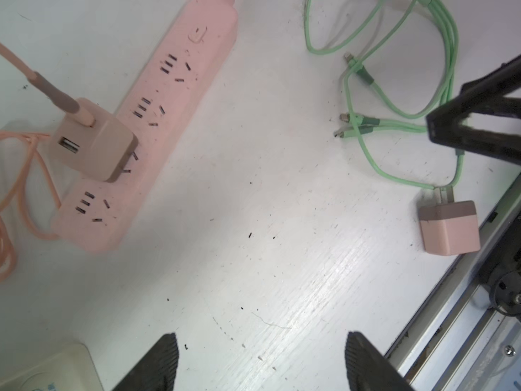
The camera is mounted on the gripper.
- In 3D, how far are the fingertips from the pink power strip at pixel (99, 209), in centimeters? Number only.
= 16.7
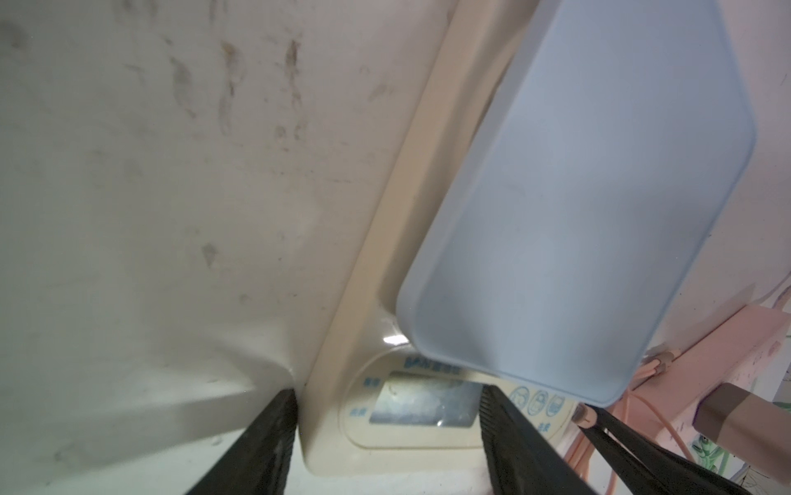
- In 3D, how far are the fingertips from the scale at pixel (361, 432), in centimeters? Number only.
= 1.3
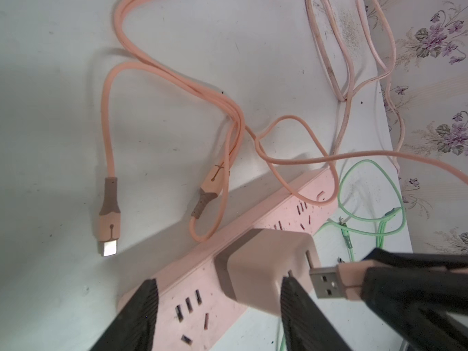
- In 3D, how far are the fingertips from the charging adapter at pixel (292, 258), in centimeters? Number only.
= 4.1
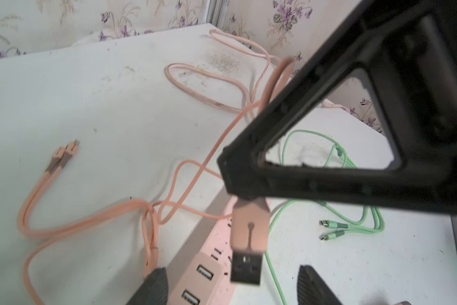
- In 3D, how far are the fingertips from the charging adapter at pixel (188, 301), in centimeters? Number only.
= 8.0
